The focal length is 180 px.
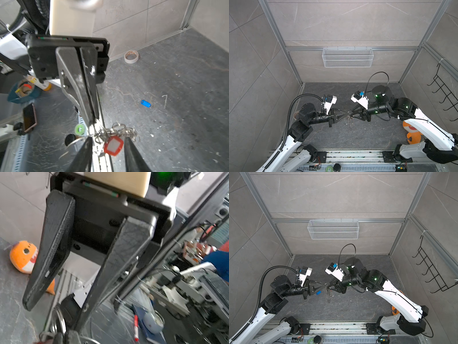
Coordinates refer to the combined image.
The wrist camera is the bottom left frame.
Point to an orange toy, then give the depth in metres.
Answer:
(23,257), 0.596 metres

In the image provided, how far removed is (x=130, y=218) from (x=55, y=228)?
5.3 cm

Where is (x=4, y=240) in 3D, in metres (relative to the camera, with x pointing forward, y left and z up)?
(0.761, 0.517, 0.077)

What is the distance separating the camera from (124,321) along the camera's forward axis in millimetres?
886

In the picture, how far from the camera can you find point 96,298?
0.120 metres

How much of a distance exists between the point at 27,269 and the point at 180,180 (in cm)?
55.5

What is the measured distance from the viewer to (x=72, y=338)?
91mm

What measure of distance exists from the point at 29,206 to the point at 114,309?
58.6 centimetres

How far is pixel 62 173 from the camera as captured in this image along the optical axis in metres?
0.145

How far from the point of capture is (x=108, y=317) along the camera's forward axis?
828mm

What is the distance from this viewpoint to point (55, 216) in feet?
0.413

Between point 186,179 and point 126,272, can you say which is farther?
point 186,179

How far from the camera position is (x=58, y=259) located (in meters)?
0.156

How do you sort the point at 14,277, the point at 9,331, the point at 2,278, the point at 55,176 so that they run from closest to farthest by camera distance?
the point at 55,176 < the point at 9,331 < the point at 2,278 < the point at 14,277

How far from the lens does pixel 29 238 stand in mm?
772

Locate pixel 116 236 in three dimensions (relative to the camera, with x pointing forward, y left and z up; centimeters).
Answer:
(13.1, 0.0, 1.4)

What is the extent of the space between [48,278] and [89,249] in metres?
0.051

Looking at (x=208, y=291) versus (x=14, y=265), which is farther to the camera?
(x=208, y=291)
